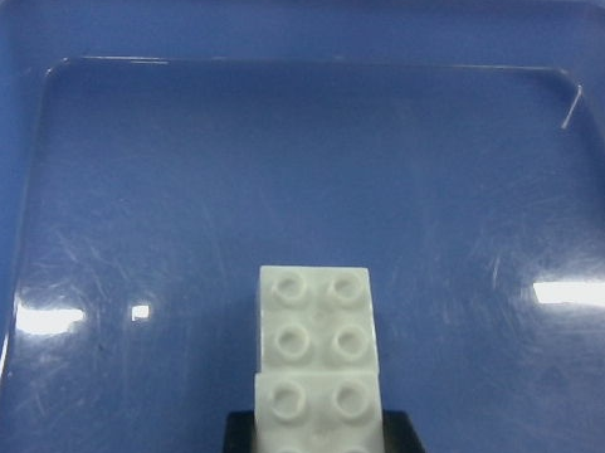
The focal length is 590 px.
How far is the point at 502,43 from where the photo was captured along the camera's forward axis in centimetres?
24.6

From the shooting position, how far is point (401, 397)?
0.576 feet

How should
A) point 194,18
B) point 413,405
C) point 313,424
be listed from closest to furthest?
point 313,424 → point 413,405 → point 194,18

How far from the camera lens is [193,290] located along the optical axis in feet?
0.601

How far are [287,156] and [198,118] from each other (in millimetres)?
37

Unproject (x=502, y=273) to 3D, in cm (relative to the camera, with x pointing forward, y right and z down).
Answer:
(20.2, 6.8, 1.6)

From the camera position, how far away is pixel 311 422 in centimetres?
14.5

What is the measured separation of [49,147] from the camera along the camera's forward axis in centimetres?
20.2

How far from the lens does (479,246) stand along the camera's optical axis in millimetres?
207

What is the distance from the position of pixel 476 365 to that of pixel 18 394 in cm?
13.6

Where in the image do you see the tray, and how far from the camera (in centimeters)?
(121, 252), 18.6 centimeters

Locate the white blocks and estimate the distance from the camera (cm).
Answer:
(316, 389), 14.9 cm

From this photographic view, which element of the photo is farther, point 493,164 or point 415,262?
point 493,164

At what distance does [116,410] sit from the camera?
161 millimetres

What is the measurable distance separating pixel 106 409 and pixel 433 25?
0.607 feet

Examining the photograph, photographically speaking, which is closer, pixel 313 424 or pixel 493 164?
pixel 313 424

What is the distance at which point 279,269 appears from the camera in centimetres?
16.8

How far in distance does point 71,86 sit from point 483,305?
0.550ft

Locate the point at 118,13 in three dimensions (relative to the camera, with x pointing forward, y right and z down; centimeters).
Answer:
(21.5, -6.8, -7.9)
